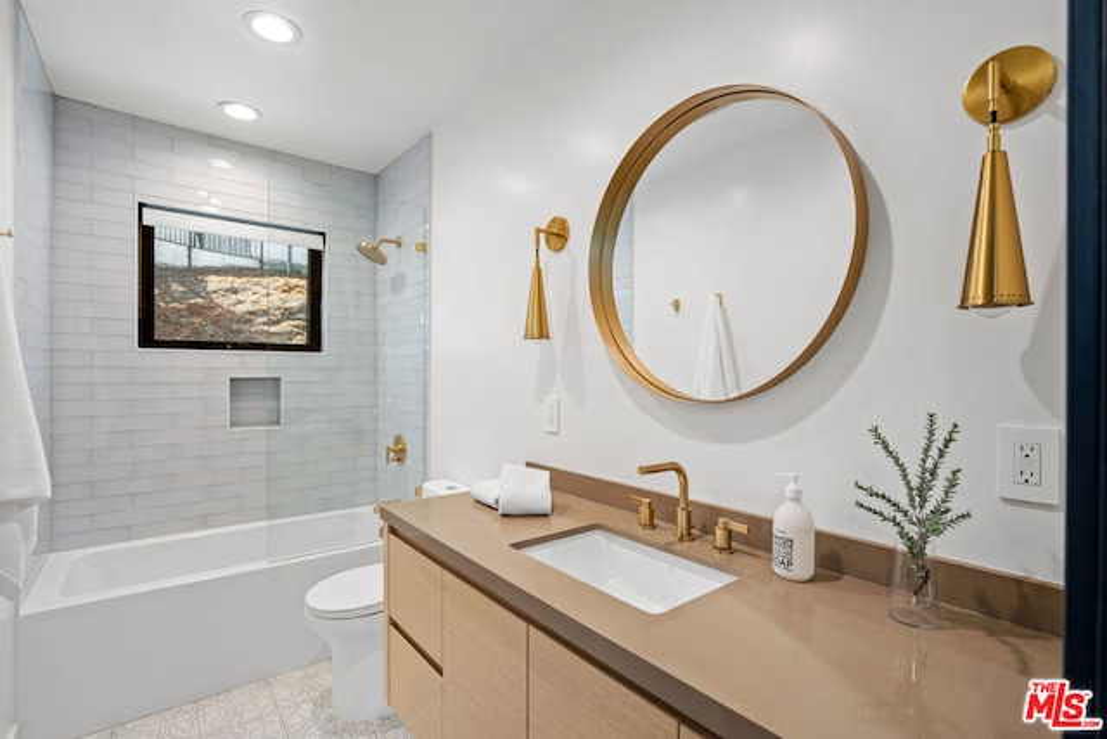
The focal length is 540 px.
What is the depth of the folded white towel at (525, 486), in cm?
159.9
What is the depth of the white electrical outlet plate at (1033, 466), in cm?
90.4
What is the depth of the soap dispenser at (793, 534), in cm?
108.5
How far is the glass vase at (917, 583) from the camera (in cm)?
91.1
